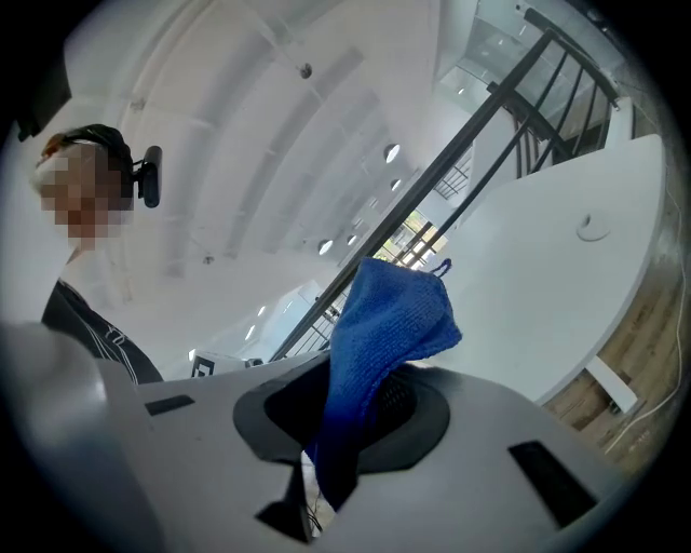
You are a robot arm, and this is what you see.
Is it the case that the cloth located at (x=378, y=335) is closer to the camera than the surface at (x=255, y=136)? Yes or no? yes
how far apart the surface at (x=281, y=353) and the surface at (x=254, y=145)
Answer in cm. 331.9 centimeters
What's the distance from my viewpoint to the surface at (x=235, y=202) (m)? 2.813 meters
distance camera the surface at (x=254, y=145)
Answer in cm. 224.4 centimeters
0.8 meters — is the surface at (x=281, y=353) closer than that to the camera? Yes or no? no
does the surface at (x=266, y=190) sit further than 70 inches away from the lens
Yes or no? yes
